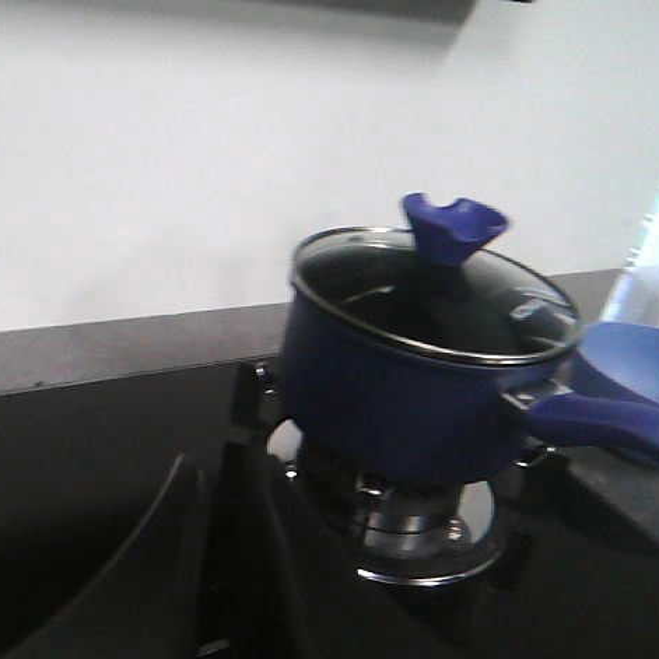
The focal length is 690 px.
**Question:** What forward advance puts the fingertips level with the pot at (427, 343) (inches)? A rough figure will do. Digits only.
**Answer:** 8

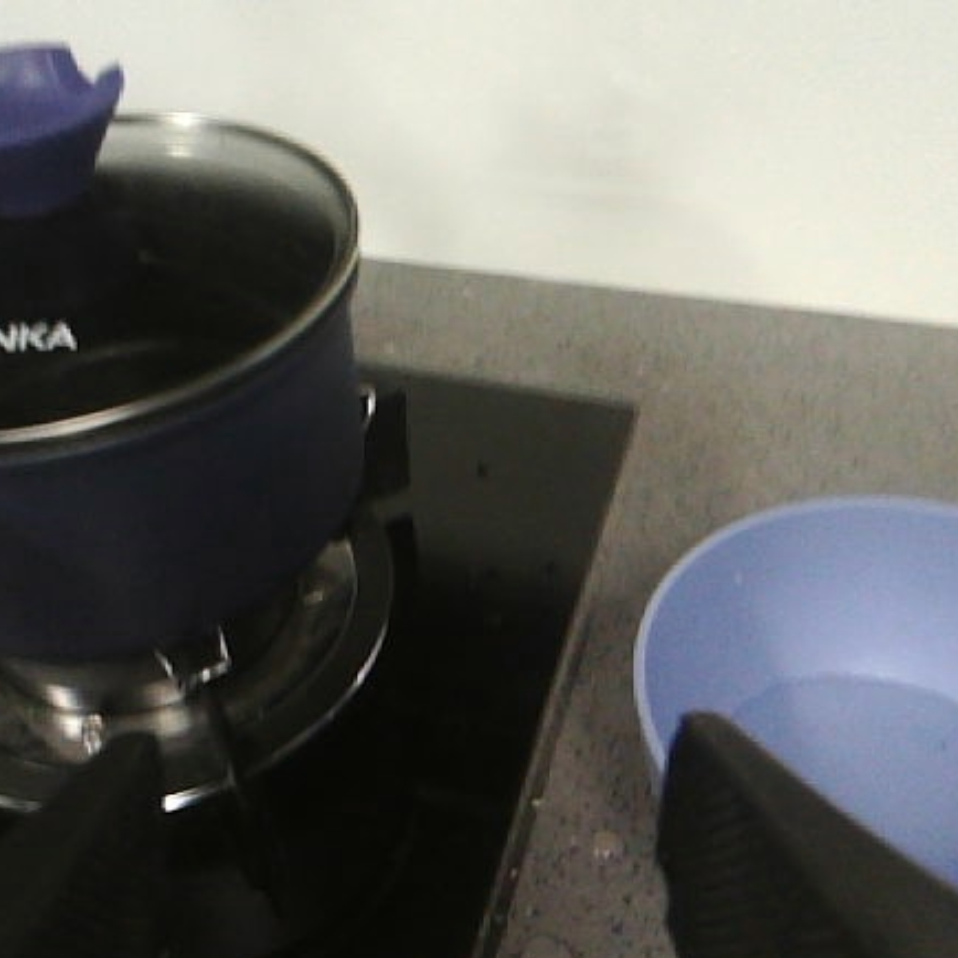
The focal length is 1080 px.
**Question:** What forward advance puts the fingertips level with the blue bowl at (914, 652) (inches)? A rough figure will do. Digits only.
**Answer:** 8

